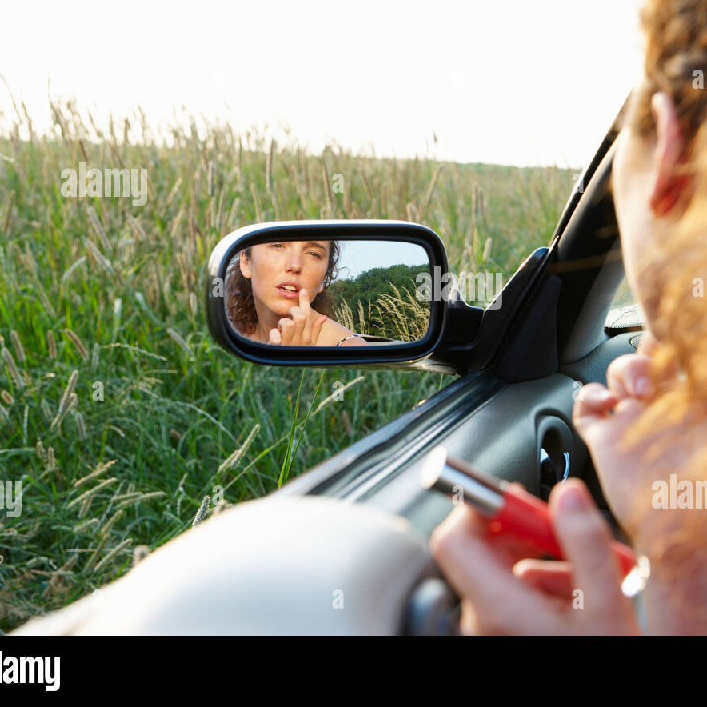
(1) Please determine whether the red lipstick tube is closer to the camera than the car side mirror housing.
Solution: yes
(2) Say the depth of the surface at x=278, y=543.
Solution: 51.8 centimeters
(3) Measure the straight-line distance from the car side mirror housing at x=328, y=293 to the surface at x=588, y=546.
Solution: 42.9 centimeters
